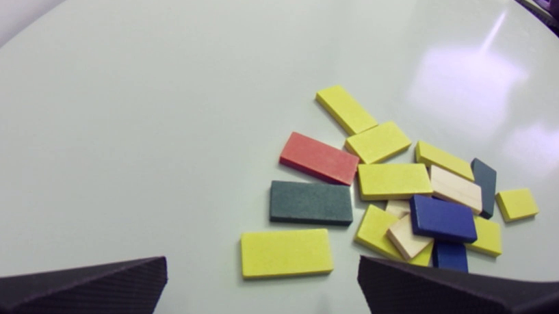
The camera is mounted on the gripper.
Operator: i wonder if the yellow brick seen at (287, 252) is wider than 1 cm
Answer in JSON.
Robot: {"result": true}
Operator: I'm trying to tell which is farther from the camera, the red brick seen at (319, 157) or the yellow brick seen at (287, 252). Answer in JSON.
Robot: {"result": "red brick"}
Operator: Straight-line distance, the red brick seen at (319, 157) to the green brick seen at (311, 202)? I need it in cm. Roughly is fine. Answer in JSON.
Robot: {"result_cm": 3}
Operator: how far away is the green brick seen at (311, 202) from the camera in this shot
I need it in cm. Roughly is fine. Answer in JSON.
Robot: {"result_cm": 15}
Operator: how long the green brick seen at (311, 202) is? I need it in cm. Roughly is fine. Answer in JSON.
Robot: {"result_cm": 4}
